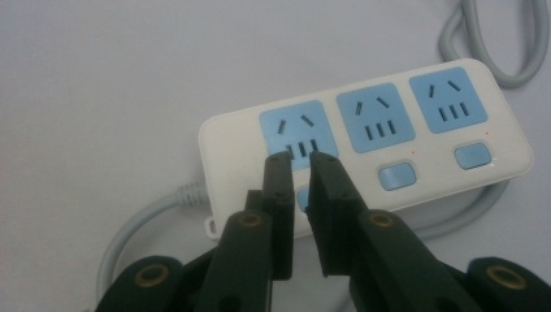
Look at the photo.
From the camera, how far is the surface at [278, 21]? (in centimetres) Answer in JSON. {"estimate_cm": 19.9}
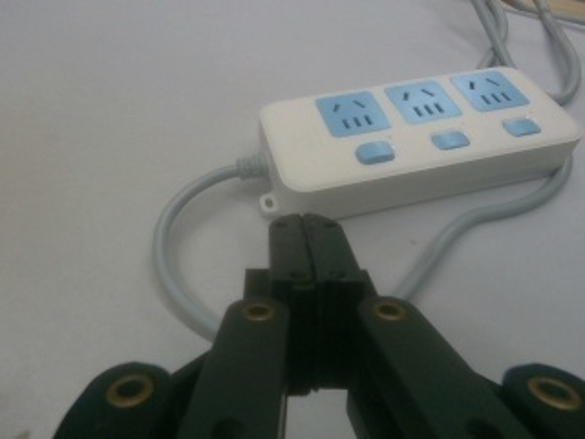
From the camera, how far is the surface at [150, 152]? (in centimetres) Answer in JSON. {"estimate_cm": 24.1}
